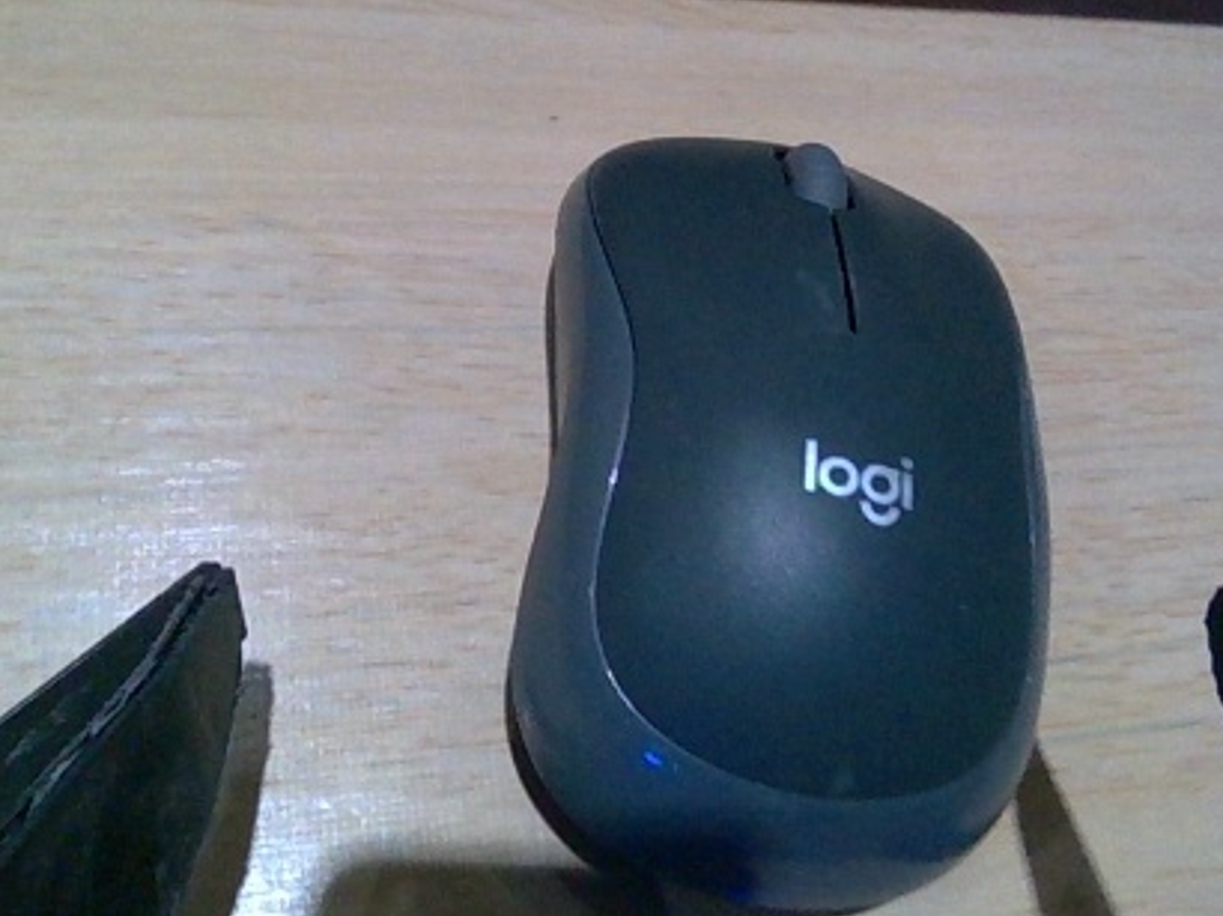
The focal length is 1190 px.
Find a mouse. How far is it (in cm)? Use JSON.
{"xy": [783, 514], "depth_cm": 10.9}
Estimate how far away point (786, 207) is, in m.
0.136
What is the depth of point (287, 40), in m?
0.172
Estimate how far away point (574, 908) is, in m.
0.119
